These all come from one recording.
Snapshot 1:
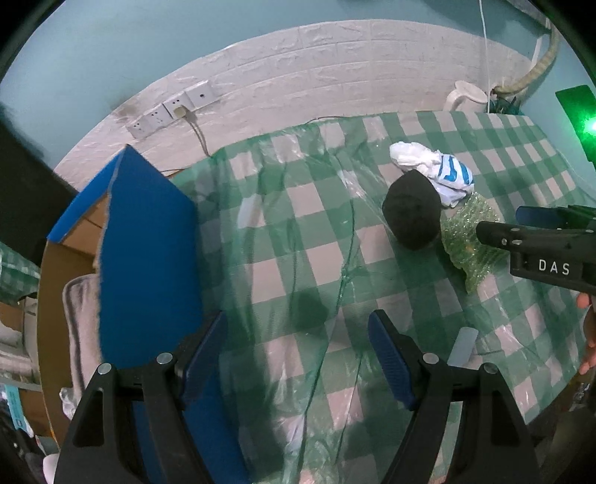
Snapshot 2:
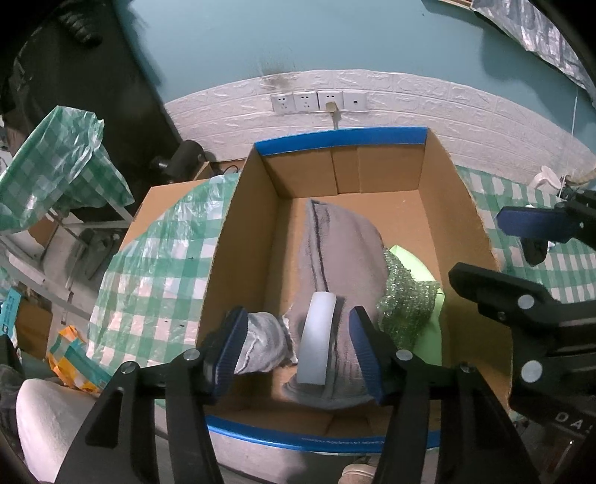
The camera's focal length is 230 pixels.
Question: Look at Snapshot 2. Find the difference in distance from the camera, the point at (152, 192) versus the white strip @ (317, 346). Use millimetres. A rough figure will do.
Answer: Around 274 mm deeper.

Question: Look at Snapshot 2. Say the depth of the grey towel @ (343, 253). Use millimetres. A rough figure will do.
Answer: Somewhere near 205 mm.

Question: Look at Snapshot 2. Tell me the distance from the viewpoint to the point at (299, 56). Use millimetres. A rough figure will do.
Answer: 517 mm or so.

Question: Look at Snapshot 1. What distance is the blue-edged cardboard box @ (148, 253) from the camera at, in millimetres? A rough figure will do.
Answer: The camera is 142 mm from the blue-edged cardboard box @ (148, 253).

